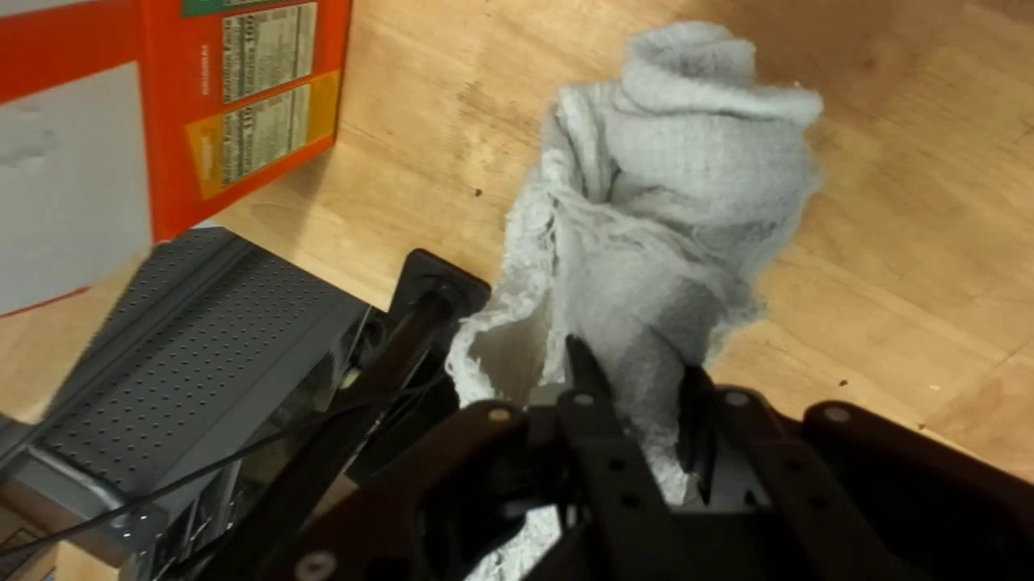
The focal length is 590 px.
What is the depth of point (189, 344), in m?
1.008
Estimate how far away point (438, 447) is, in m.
0.109
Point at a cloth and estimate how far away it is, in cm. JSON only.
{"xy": [702, 160], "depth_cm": 14.7}
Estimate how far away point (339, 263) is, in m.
0.512
